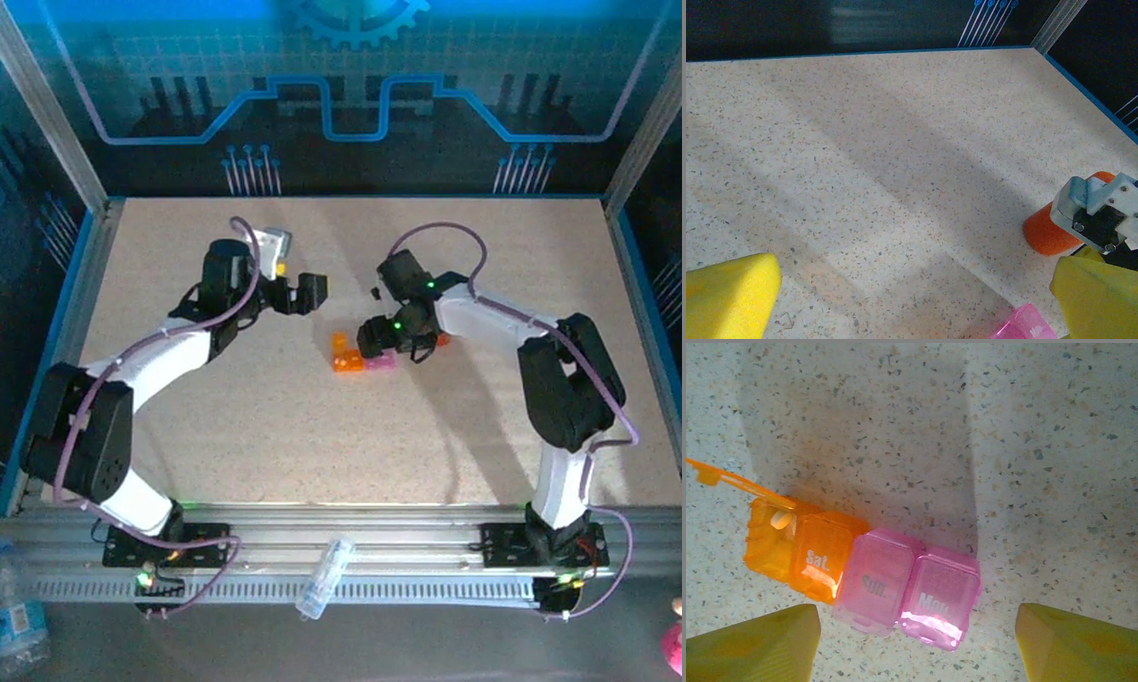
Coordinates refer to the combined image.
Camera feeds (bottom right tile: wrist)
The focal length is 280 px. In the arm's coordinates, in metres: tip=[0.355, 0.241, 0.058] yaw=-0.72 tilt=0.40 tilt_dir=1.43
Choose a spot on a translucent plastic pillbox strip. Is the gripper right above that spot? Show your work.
Translucent plastic pillbox strip: at (866, 576)
Spot straight below the gripper: (929, 590)
Error right in the picture ≈ -0.026 m
Error up in the picture ≈ 0.005 m
Picture right, in the arm's axes = (cos(yaw), sin(yaw)) = (cos(-0.72), sin(-0.72)) = (0.752, -0.659)
Picture up, in the arm's axes = (-sin(yaw), cos(yaw)) = (0.659, 0.752)
Move = error right × picture right + error up × picture up = -0.026 × (0.752, -0.659) + 0.005 × (0.659, 0.752) = (-0.016, 0.021) m
Target = tip + move = (0.355, 0.241) + (-0.016, 0.021) = (0.339, 0.262) m
Distance to move = √((-0.016)² + 0.021²) = 0.026 m
Lined up (within 0.02 m)? 0.026 ≥ 0.02, so no
